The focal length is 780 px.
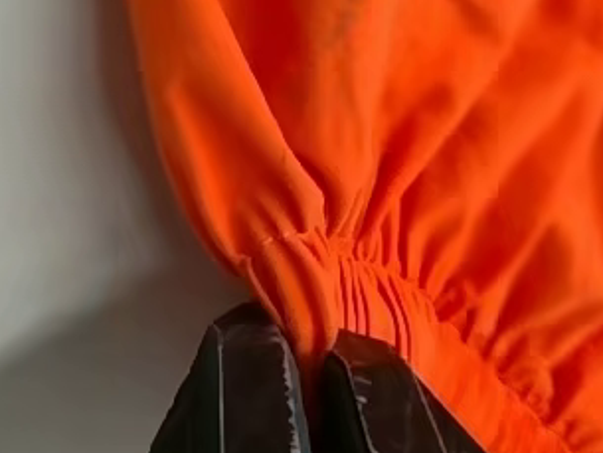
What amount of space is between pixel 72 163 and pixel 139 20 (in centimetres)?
2.0

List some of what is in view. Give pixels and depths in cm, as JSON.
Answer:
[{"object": "gathered waistband", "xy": [366, 283], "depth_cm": 10.2}]

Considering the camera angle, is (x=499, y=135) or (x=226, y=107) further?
(x=499, y=135)

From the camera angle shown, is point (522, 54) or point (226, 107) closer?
point (226, 107)

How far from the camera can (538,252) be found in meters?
0.121

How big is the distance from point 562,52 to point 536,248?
0.029 meters

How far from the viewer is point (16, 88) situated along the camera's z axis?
86mm

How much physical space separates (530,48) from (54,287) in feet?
0.247

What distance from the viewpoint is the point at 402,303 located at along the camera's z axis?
4.25 inches

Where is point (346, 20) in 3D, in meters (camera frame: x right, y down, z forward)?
(0.005, -0.023, 0.092)

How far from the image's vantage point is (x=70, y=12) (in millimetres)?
89

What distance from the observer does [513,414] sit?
124 mm

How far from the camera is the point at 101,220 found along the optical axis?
9.8cm

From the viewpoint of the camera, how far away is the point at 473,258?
0.118 meters

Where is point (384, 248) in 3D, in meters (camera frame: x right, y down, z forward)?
(0.011, 0.003, 0.108)

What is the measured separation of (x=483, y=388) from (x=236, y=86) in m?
0.064

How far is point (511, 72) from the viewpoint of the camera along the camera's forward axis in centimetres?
11.6
